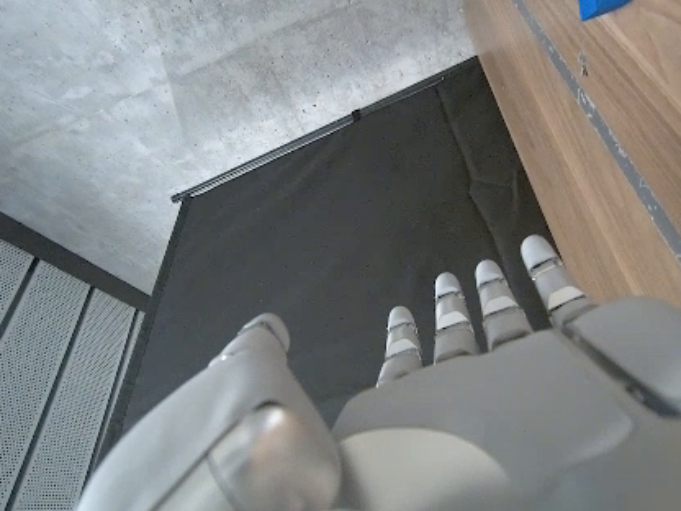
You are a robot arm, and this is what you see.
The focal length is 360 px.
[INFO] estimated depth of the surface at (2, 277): 129.5 cm
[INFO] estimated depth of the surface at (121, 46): 94.5 cm
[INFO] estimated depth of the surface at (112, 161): 118.4 cm
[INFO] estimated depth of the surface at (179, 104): 104.9 cm
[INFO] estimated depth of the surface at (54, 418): 127.9 cm
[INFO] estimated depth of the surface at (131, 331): 157.3 cm
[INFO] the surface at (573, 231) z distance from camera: 41.4 cm
